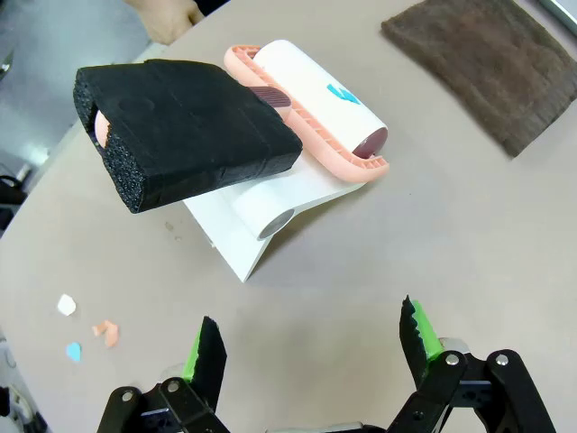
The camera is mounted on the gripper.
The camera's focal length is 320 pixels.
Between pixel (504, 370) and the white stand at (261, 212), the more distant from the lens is the white stand at (261, 212).
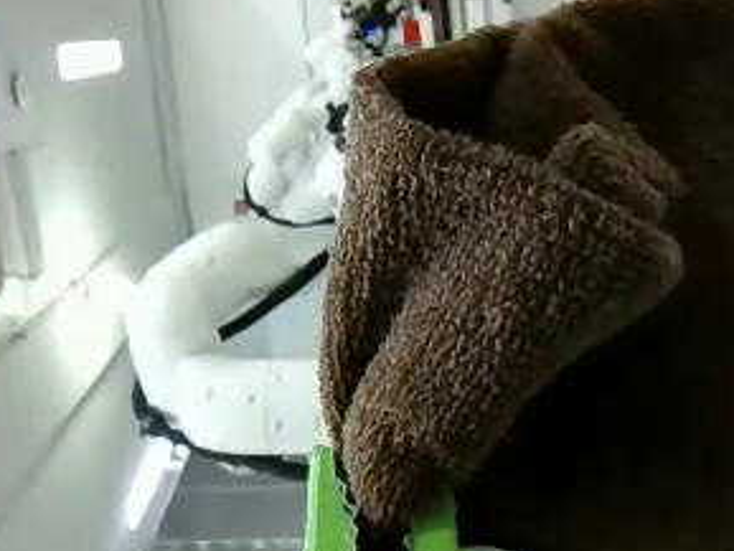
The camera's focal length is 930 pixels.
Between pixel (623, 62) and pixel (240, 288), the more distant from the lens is pixel (240, 288).
